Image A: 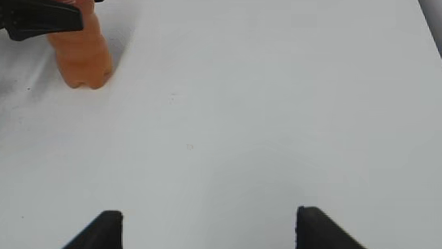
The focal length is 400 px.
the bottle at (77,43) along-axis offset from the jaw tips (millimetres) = 357
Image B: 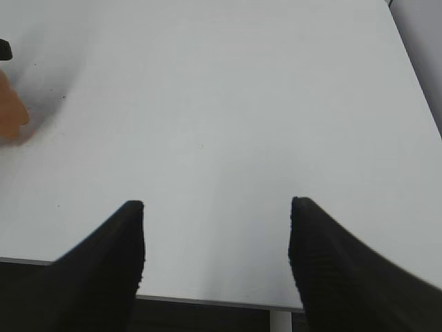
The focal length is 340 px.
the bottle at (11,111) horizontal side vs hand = left
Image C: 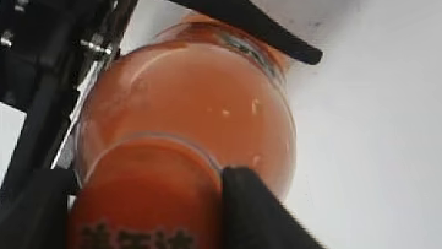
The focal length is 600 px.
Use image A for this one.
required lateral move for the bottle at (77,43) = left
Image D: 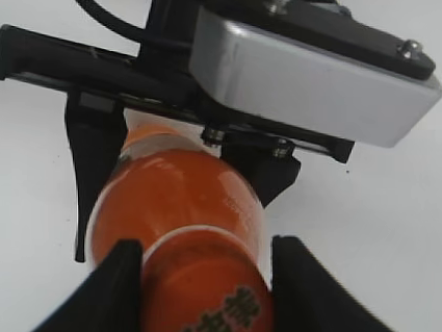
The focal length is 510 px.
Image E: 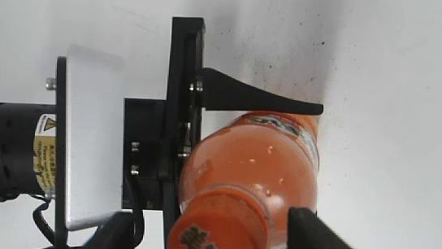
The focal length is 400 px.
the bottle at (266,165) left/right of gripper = right
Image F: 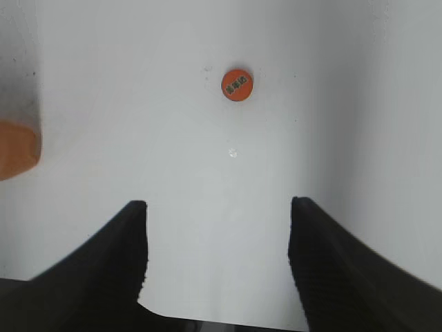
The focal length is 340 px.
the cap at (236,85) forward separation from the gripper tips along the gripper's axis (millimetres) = 197
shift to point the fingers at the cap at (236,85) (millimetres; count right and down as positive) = (+19, -5)
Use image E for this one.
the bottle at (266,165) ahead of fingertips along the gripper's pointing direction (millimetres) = 32
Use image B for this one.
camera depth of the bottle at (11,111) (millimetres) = 390
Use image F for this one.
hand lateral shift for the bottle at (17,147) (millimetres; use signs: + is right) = -191
